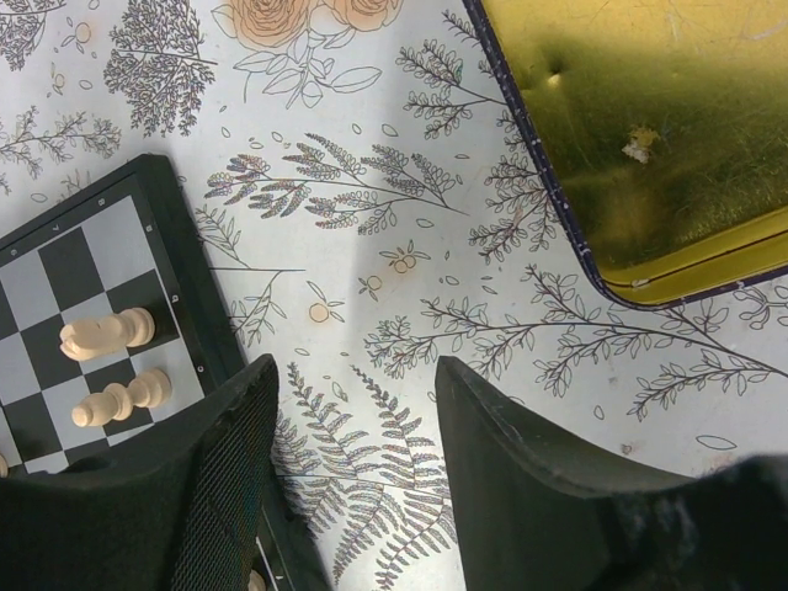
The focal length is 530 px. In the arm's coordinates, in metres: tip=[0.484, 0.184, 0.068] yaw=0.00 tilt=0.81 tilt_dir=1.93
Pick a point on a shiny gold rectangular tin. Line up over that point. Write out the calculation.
Shiny gold rectangular tin: pixel (702, 99)
Where the gripper would land: (417, 329)
Offset right in the image ≈ 0.090 m
Offset up in the image ≈ 0.076 m
Image right, in the arm's axes = (cos(yaw), sin(yaw)) = (cos(0.00), sin(0.00)) = (1.000, 0.000)
Image up, in the arm's axes = (-sin(yaw), cos(yaw)) = (0.000, 1.000)
Move = offset right × image right + offset up × image up = 0.090 × (1.000, 0.000) + 0.076 × (0.000, 1.000) = (0.090, 0.076) m
Goal = tip + move = (0.484, 0.184) + (0.090, 0.076) = (0.574, 0.260) m
Length of the move = √(0.090² + 0.076²) = 0.118 m
Already lined up (within 0.02 m)? 0.118 ≥ 0.02, so no
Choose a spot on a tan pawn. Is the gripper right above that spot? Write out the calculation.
Tan pawn: pixel (104, 406)
Where the gripper would land: (417, 329)
Offset right in the image ≈ -0.111 m
Offset up in the image ≈ -0.028 m
Image right, in the arm's axes = (cos(yaw), sin(yaw)) = (cos(0.00), sin(0.00)) = (1.000, 0.000)
Image up, in the arm's axes = (-sin(yaw), cos(yaw)) = (0.000, 1.000)
Move = offset right × image right + offset up × image up = -0.111 × (1.000, 0.000) + (-0.028) × (0.000, 1.000) = (-0.111, -0.028) m
Goal = tip + move = (0.484, 0.184) + (-0.111, -0.028) = (0.373, 0.156) m
Length of the move = √((-0.111)² + (-0.028)²) = 0.114 m
Lined up (within 0.02 m)? 0.114 ≥ 0.02, so no
